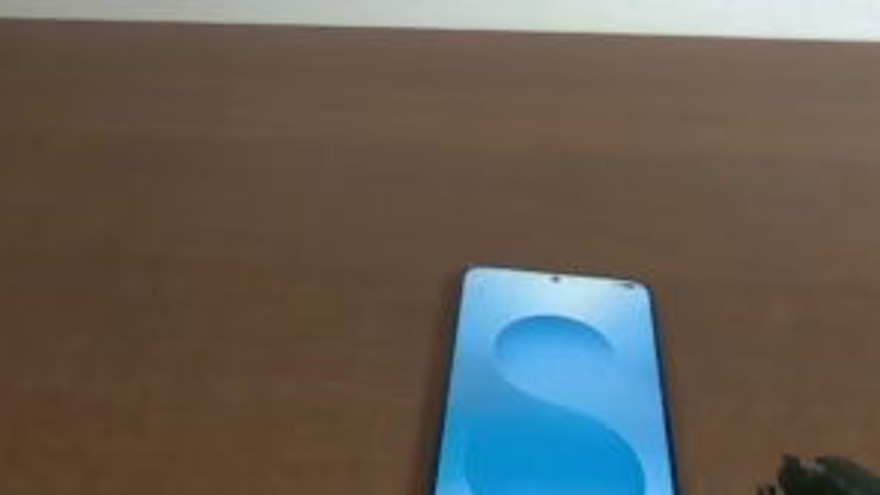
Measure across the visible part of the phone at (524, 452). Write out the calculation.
True span ≈ 7.4 cm
Edges: (441, 440), (674, 474)
Span in pixels = sqrt((674 - 441)^2 + (474 - 440)^2) = 235 px
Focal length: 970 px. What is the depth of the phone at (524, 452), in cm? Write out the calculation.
Depth = focal length * true span / span in pixels = 970 * 7.4 / 235 = 30.5 cm
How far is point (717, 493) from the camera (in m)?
0.306
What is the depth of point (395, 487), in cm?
30.9
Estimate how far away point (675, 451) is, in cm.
32.0
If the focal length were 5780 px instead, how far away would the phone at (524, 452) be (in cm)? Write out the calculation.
Depth = focal length * true span / span in pixels = 5780 * 7.4 / 235 = 182.0 cm
